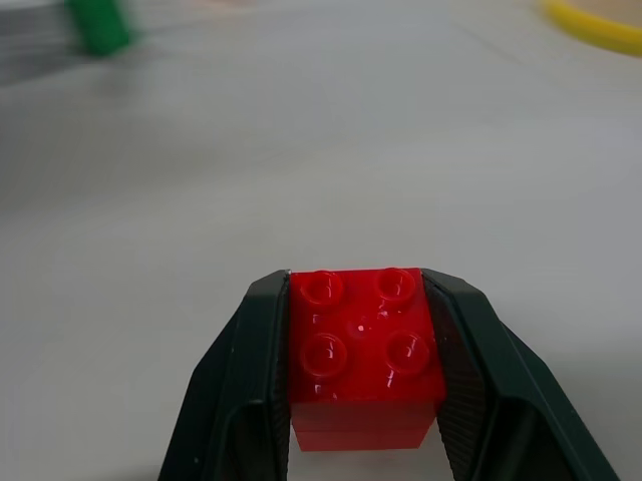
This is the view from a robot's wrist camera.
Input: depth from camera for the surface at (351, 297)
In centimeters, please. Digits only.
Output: 9
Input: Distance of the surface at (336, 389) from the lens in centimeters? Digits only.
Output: 7
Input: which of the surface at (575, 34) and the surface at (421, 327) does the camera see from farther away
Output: surface at (575, 34)
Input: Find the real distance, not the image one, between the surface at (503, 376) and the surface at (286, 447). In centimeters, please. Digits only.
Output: 4
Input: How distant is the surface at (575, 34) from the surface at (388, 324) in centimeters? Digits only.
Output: 30
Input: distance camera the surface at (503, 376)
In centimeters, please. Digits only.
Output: 6
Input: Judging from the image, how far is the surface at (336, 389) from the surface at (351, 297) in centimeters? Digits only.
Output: 2
